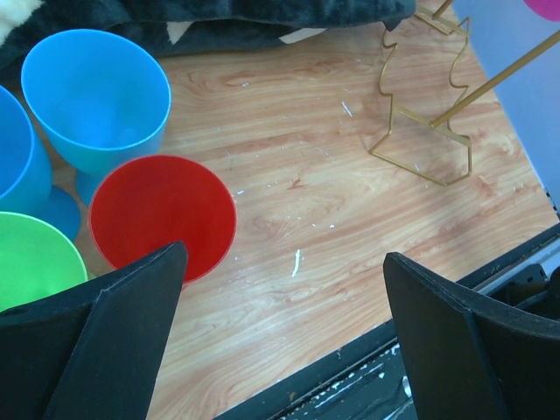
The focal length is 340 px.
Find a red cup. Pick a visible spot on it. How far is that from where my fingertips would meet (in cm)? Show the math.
Where the fingertips would meet: at (283, 255), depth ~ 14.9 cm
Red cup: at (158, 200), depth ~ 25.3 cm
Ahead = object depth - fingertip depth = 25.3 - 14.9 = 10.4 cm
Right of the fingertips ~ -9.3 cm
Down from the fingertips ~ -2.8 cm
Straight-line distance = sqrt(ahead**2 + right**2 + down**2) = sqrt(10.4**2 + (-9.3)**2 + (-2.8)**2) = 14.2 cm
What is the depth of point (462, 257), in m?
0.515
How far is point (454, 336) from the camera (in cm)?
8.7
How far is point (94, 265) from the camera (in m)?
0.326
